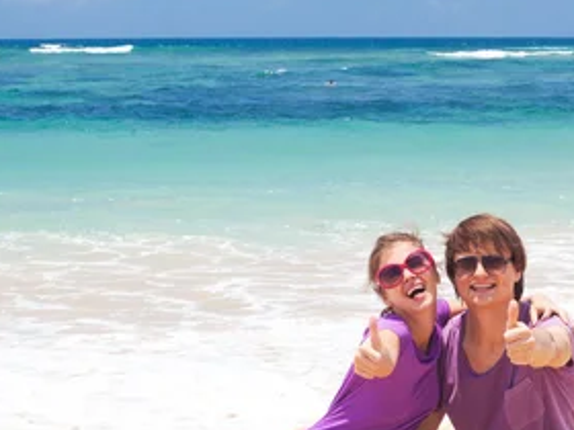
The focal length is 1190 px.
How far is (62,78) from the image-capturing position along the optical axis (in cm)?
3622

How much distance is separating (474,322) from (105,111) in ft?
70.8

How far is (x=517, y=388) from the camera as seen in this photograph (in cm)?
368

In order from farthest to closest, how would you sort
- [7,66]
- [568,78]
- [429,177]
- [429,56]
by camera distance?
[429,56] → [7,66] → [568,78] → [429,177]

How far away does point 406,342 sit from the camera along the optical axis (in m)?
3.73

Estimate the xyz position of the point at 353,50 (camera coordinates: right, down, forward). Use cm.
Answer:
(416, -1025, 7447)

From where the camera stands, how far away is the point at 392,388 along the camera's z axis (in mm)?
3784

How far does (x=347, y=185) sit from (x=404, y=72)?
28436 millimetres

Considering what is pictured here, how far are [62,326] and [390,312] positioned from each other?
346cm

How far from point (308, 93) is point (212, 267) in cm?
2210

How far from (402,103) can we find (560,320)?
23.6 metres

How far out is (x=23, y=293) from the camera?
7777mm

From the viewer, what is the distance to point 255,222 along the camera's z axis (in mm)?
10545

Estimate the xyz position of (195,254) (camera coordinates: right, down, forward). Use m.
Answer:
(-0.67, 0.30, 8.97)

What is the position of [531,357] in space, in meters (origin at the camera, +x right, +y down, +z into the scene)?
(0.70, 0.41, 3.37)

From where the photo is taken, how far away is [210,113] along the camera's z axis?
24356 mm

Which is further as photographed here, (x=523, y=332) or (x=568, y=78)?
(x=568, y=78)

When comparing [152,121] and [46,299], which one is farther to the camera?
[152,121]

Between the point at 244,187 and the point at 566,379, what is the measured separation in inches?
378

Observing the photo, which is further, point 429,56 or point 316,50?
point 316,50

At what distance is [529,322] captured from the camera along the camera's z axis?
12.0ft

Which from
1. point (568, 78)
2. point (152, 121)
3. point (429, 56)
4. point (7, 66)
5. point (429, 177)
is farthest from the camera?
point (429, 56)

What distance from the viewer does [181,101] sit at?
27.4 m
